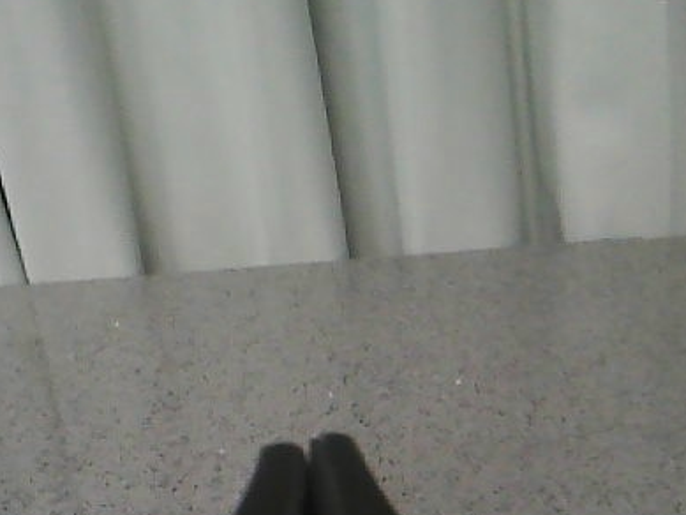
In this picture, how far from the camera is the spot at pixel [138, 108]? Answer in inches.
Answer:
About 26.7 in.
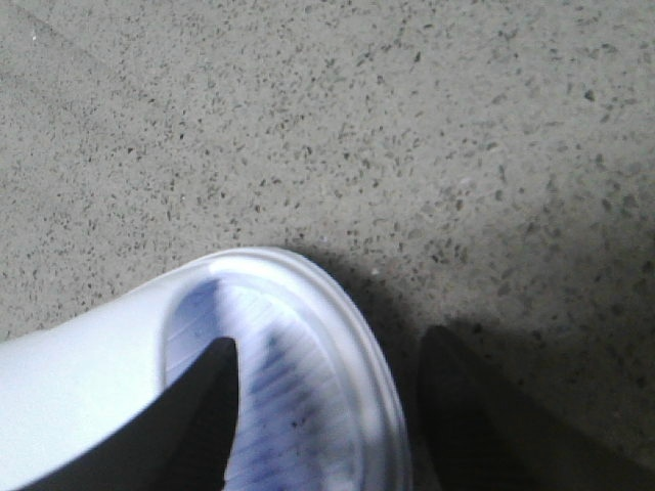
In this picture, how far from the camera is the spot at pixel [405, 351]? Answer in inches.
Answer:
About 5.2 in.
